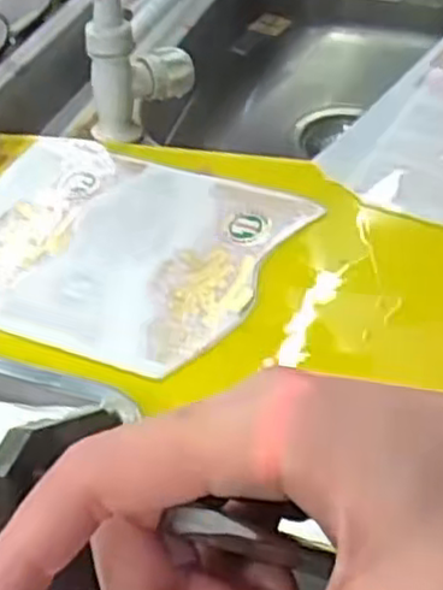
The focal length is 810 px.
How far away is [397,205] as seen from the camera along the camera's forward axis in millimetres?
545

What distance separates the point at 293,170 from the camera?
58.3cm

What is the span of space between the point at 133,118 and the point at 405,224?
0.817 ft

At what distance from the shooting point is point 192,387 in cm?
46.7

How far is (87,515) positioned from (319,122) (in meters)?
0.685

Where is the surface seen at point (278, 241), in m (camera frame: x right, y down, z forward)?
(0.039, -0.036, 0.535)

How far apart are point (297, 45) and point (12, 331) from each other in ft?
1.808

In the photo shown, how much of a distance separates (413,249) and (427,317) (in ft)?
0.177

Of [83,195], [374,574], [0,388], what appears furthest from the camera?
[83,195]

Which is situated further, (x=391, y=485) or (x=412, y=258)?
(x=412, y=258)

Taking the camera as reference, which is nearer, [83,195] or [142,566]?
[142,566]

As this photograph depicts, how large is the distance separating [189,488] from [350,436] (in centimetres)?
3.7

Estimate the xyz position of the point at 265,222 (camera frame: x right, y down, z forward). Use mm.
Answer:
(30, -50, 545)

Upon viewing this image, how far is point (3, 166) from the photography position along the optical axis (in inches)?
24.76

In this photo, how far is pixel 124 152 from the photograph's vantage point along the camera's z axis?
24.45 inches

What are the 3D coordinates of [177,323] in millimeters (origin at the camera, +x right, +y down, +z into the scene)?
(-26, 16, 497)

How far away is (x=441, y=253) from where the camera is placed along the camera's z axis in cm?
50.3

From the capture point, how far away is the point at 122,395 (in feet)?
1.495

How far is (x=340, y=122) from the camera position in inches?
32.30

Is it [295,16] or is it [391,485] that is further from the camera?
[295,16]

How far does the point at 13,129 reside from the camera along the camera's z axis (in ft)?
2.222

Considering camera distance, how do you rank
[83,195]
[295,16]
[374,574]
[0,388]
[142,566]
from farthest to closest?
[295,16]
[83,195]
[0,388]
[142,566]
[374,574]
